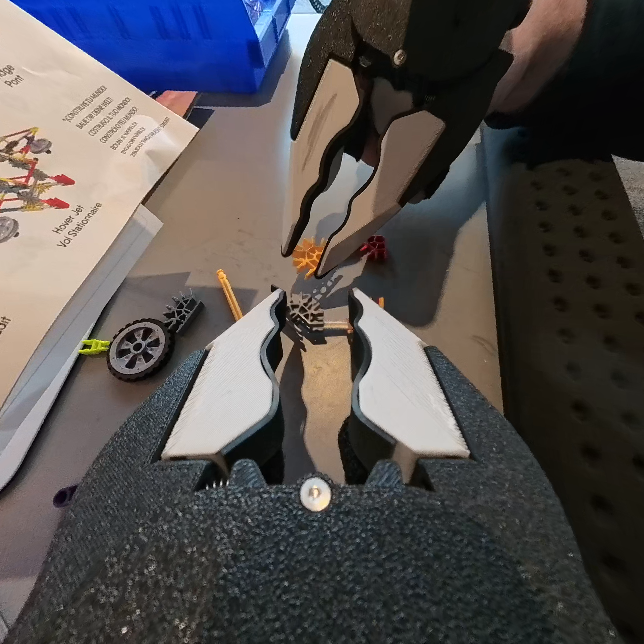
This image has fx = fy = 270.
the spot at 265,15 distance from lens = 303 millimetres
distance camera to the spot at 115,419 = 175 millimetres
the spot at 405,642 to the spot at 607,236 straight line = 264 millimetres
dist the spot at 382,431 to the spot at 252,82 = 412 millimetres
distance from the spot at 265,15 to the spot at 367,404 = 439 millimetres
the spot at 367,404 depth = 74 millimetres
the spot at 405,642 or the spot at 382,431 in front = the spot at 405,642
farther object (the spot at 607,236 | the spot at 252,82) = the spot at 252,82
